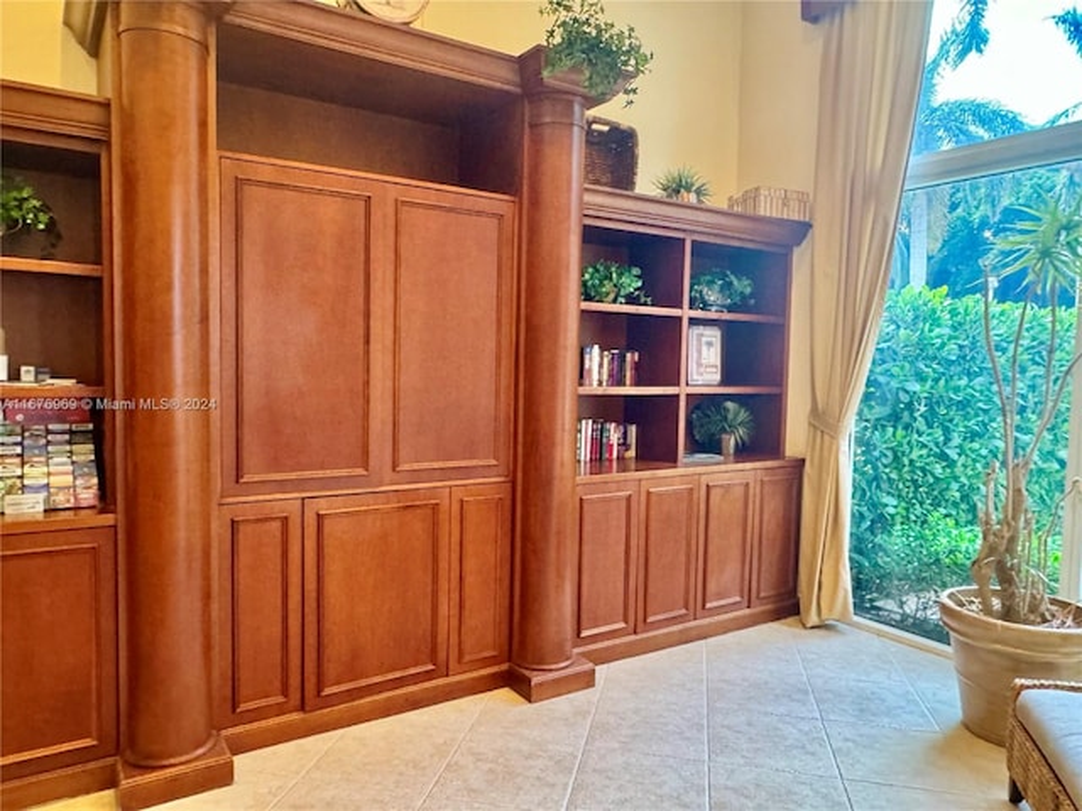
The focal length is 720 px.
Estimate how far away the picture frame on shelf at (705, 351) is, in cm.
390.6
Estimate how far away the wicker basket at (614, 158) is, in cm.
338.7
